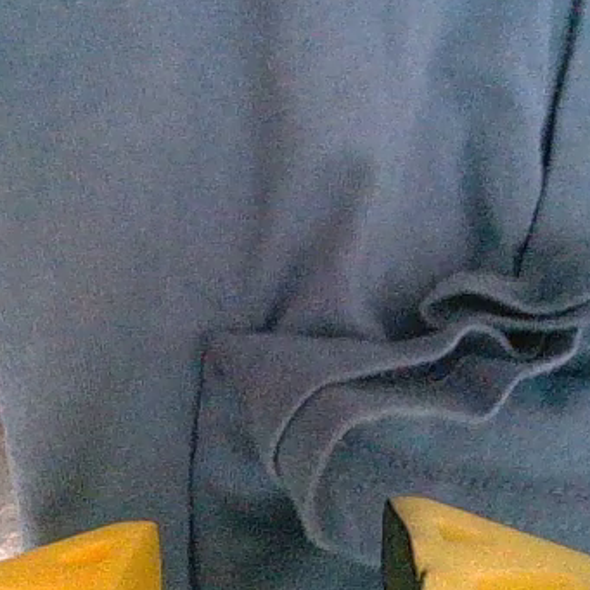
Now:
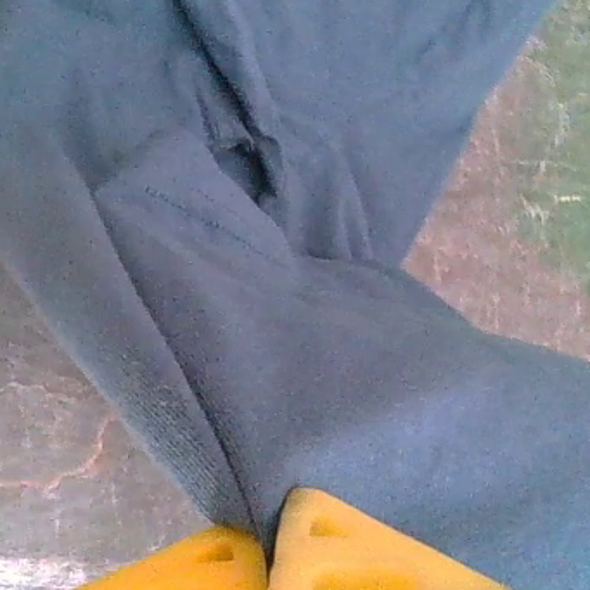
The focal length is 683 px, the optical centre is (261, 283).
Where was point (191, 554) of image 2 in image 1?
on the gripper
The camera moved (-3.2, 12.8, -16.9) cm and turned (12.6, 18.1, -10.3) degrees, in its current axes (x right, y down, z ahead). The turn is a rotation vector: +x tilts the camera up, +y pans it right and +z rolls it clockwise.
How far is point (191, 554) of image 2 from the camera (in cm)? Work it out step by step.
Same point in image 1: it moves with the camera, so can't triangulate
Estimated depth ≈ 7.8 cm
